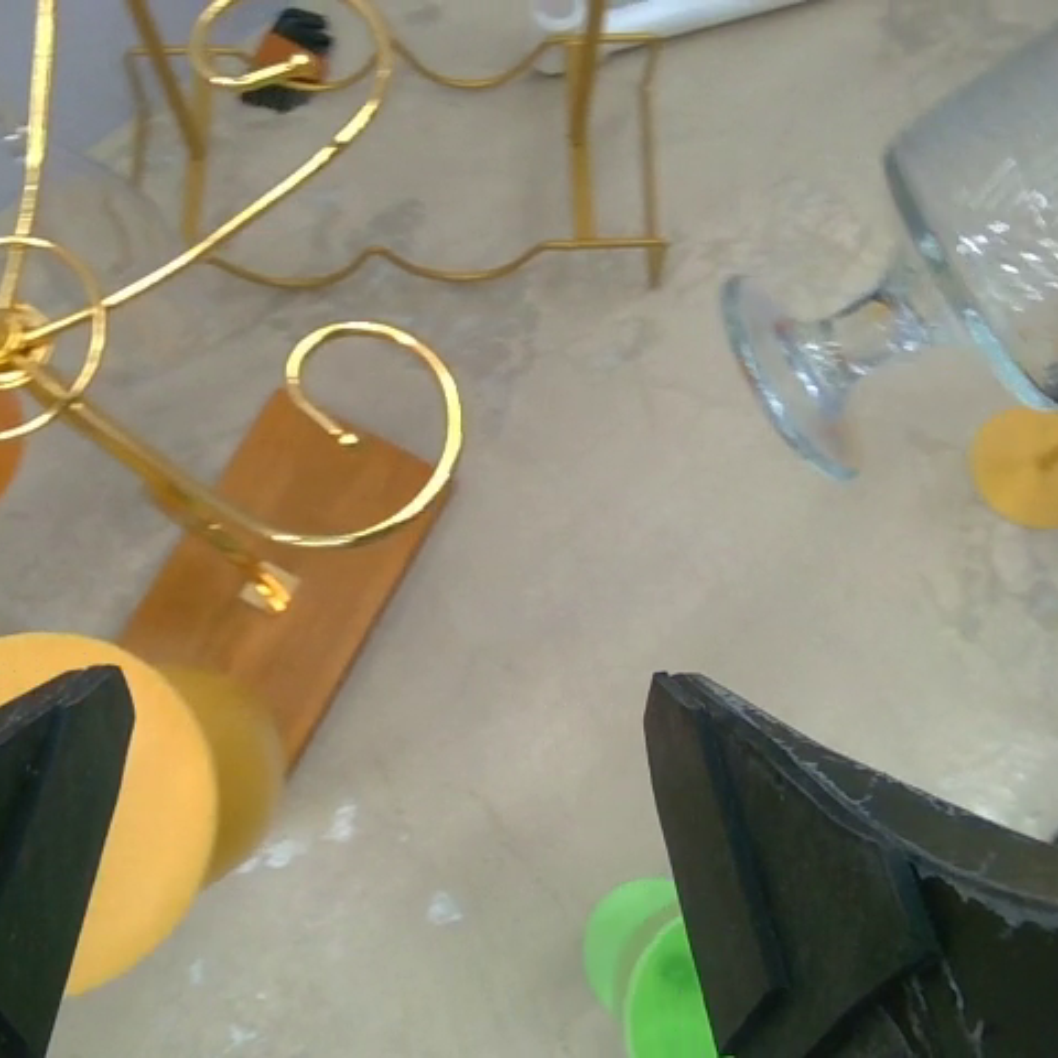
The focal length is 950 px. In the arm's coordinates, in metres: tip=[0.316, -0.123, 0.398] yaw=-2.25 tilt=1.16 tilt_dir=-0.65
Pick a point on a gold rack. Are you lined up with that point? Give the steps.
Gold rack: at (7, 336)
Spot straight below the gripper: (457, 801)
Gap right in the image ≈ -0.105 m
Gap up in the image ≈ 0.099 m
Image right, in the arm's axes = (cos(yaw), sin(yaw)) = (cos(-2.25), sin(-2.25)) = (-0.628, -0.778)
Image up, in the arm's axes = (-sin(yaw), cos(yaw)) = (0.778, -0.628)
Move = gap right * image right + gap up * image up = -0.105 * (-0.628, -0.778) + 0.099 * (0.778, -0.628) = (0.143, 0.020) m
New position = tip + move = (0.316, -0.123) + (0.143, 0.020) = (0.459, -0.103) m
Length of the move = sqrt(0.143^2 + 0.020^2) = 0.144 m
Lined up (within 0.02 m)? 0.144 >= 0.02, so no
